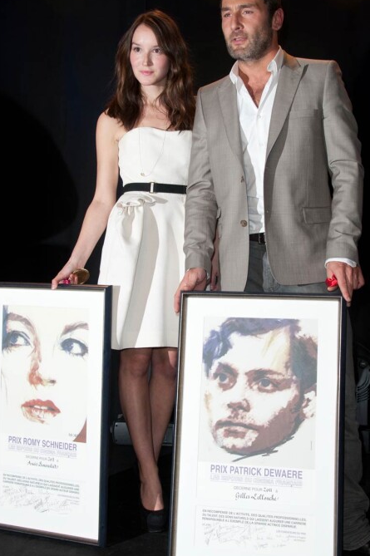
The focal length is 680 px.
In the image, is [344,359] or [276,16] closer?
[344,359]

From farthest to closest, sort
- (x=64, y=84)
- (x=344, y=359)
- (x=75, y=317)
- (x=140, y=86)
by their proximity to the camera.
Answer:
(x=64, y=84)
(x=140, y=86)
(x=75, y=317)
(x=344, y=359)

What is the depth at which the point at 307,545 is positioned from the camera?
1840mm

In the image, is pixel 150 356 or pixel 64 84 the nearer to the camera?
pixel 150 356

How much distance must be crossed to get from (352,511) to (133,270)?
41.7 inches

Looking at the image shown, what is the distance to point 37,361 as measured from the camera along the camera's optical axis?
2261 mm

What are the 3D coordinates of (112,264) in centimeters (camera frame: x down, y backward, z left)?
(-5, -242, 26)

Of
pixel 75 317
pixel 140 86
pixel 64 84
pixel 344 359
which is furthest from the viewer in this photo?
pixel 64 84

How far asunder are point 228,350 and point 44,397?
0.67 metres

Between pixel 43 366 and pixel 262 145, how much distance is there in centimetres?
101

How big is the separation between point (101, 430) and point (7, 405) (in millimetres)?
360

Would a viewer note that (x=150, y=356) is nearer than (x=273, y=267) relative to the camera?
No

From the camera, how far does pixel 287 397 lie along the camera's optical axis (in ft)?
6.25

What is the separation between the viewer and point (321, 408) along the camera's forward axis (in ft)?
6.17

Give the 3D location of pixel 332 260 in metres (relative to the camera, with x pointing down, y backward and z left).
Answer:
(-0.05, -1.98, -0.43)

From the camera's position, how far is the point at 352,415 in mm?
2096

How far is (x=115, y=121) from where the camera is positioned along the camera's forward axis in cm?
258

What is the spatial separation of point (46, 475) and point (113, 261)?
2.47ft

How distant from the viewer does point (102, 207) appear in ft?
8.46

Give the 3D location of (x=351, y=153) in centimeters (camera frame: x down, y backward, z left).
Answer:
(-38, -207, -51)

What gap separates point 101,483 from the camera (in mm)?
2132

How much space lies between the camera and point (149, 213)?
2.44 meters

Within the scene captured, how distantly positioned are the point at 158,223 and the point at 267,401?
0.82 meters
